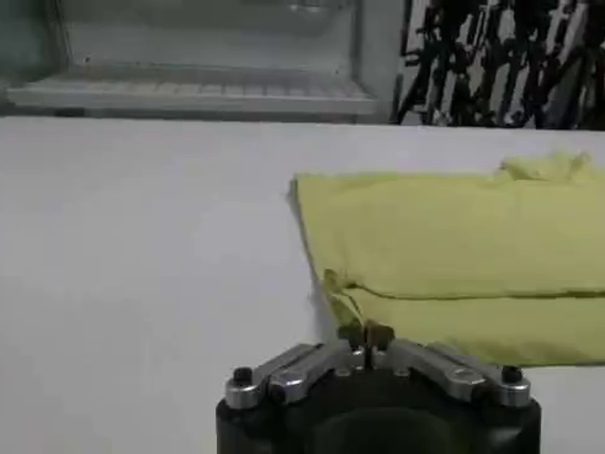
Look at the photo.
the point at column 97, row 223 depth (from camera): 37 centimeters
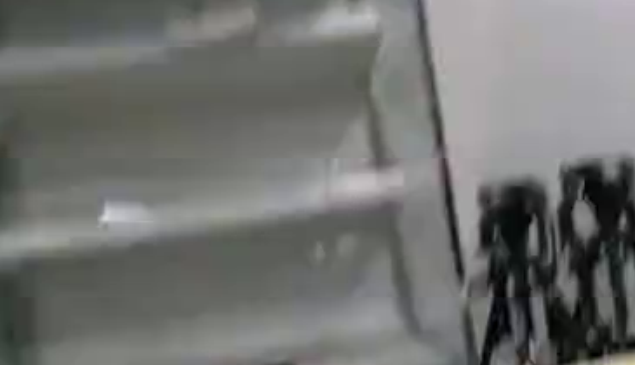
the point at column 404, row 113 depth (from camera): 112 centimeters
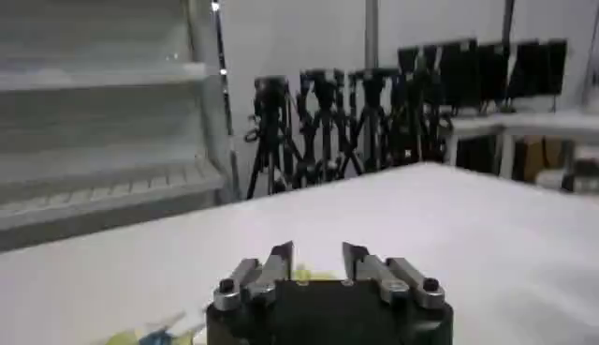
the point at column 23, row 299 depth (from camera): 37 centimeters
